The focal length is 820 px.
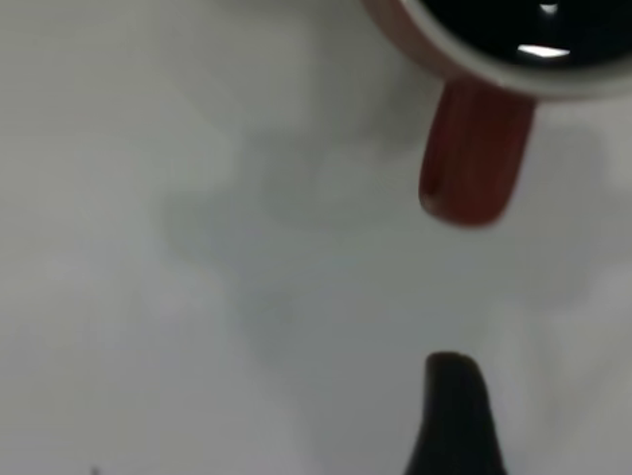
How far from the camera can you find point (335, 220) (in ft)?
0.89

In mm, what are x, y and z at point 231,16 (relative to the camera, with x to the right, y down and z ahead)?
(-26, -69, 257)

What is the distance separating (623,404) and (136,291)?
169 millimetres

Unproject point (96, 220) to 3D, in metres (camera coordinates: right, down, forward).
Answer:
(-0.073, -0.006, 0.277)

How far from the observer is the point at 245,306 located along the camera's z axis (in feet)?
0.92

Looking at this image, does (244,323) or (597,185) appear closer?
(597,185)

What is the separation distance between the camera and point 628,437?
0.926ft

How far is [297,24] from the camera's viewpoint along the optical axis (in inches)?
10.07

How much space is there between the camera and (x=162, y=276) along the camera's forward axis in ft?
0.92

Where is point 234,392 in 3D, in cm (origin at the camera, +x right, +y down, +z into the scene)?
(-2.8, 5.4, 28.9)

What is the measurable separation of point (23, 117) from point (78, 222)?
0.124 ft

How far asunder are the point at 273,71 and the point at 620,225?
12.2cm

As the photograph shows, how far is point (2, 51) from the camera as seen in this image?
26.5 centimetres

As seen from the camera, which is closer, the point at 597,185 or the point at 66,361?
the point at 597,185

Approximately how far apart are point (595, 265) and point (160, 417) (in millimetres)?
157

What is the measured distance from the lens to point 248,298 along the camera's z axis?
0.28 m

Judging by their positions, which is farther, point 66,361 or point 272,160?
point 66,361

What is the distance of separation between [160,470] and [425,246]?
12.5 cm

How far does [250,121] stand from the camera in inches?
10.42

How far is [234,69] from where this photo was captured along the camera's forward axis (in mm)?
261

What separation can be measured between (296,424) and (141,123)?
11.6 cm
